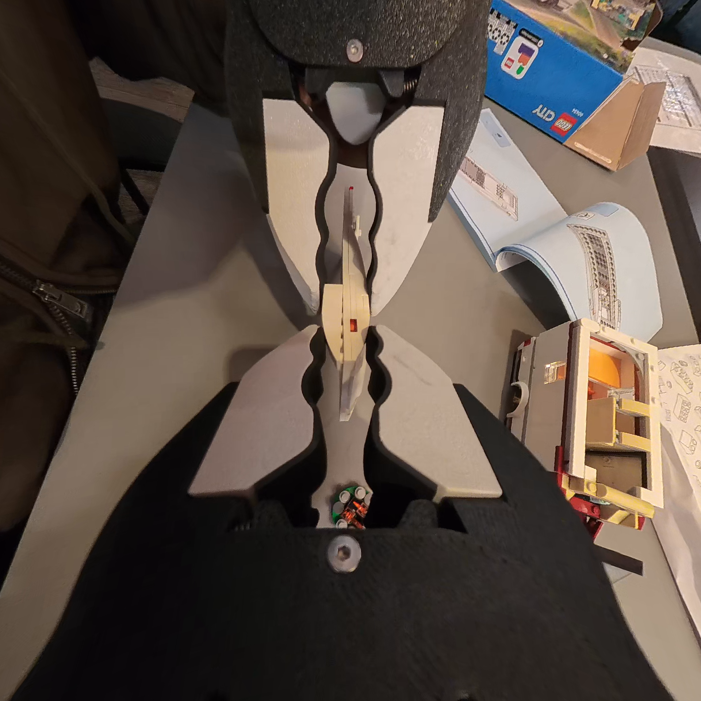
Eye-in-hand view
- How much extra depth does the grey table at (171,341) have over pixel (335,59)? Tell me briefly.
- Approximately 121 millimeters.
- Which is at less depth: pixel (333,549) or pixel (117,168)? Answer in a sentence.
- That would be pixel (333,549).
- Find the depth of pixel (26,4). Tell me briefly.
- About 147 millimeters from the camera.
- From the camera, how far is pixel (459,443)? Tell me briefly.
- Somewhere near 74 millimeters.
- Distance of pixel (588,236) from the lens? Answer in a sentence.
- It's about 272 millimeters away.
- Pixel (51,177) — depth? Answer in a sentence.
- Pixel (51,177) sits about 164 millimeters away.
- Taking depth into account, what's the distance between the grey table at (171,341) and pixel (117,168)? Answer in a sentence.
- My estimate is 143 millimeters.
